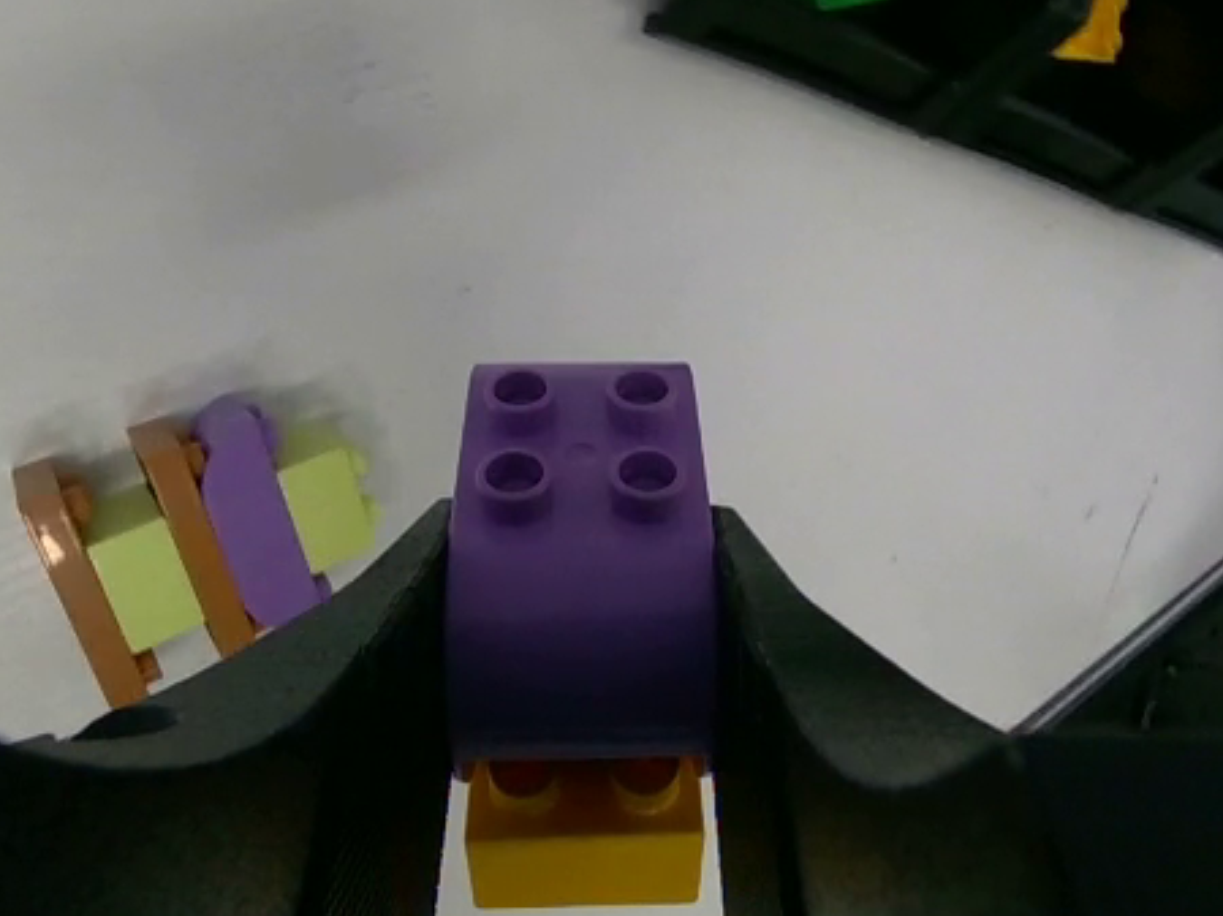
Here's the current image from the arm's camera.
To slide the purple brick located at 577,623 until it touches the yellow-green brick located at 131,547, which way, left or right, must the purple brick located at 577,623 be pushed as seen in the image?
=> left
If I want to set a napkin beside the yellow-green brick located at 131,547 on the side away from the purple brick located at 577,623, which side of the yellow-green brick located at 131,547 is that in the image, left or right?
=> left
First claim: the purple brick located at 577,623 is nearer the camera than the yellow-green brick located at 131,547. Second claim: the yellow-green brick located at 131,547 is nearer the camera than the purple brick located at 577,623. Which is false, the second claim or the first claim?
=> the second claim
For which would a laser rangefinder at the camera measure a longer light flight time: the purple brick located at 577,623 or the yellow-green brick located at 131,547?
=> the yellow-green brick
